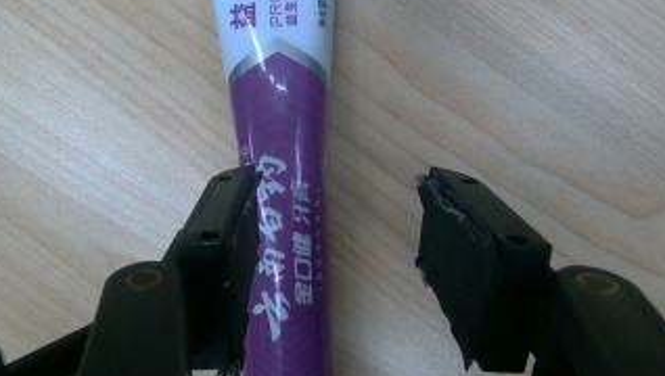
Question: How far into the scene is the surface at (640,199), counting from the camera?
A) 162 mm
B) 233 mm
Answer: A

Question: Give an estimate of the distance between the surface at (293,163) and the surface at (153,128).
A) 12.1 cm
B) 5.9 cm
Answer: B

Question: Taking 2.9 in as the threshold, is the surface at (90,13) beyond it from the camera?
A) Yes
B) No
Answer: A

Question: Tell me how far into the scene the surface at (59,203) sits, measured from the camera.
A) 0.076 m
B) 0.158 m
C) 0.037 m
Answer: B

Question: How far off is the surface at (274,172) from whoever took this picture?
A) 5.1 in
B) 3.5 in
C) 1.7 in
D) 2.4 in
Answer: A

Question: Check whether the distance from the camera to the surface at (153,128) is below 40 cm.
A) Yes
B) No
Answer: A

